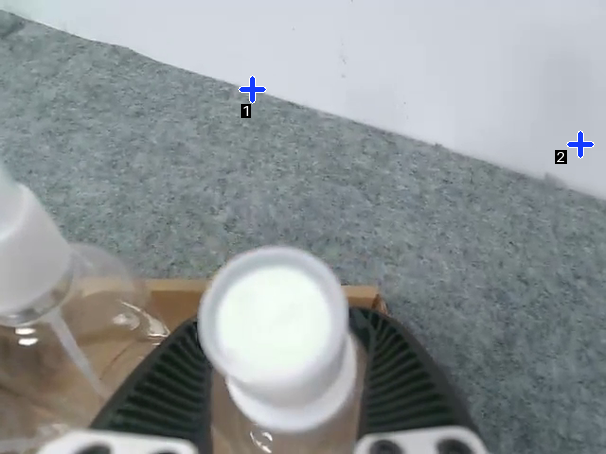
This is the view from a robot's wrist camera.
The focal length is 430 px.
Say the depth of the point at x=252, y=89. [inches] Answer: 11.1 inches
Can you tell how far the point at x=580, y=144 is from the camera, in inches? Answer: 9.1 inches
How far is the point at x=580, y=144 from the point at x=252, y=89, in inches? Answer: 7.8 inches
